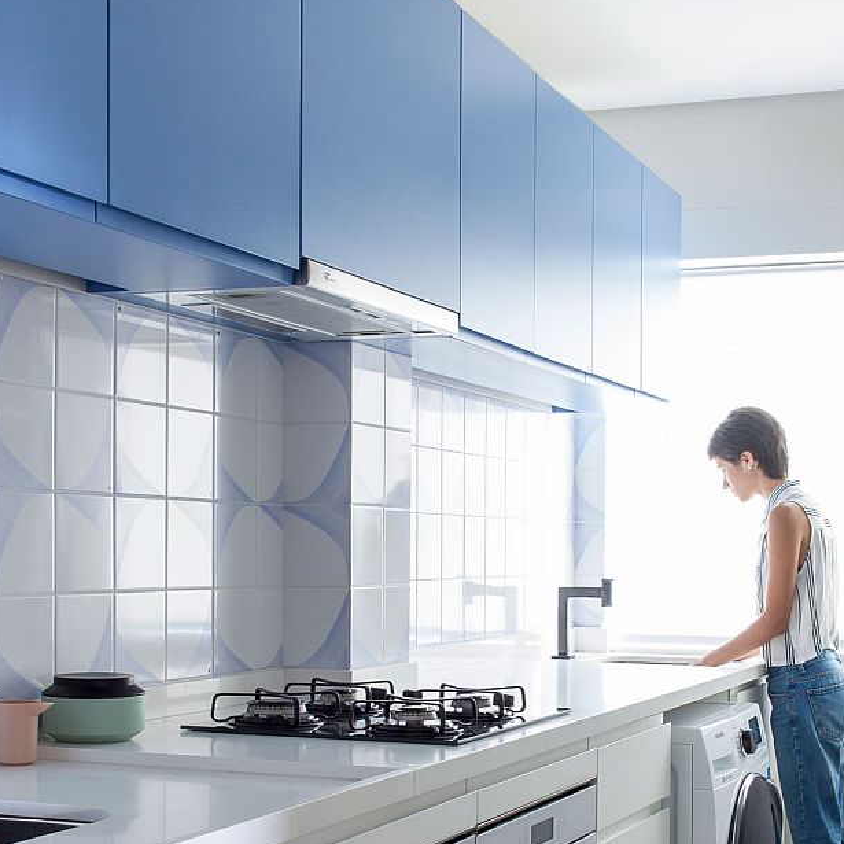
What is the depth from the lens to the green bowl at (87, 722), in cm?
231.2
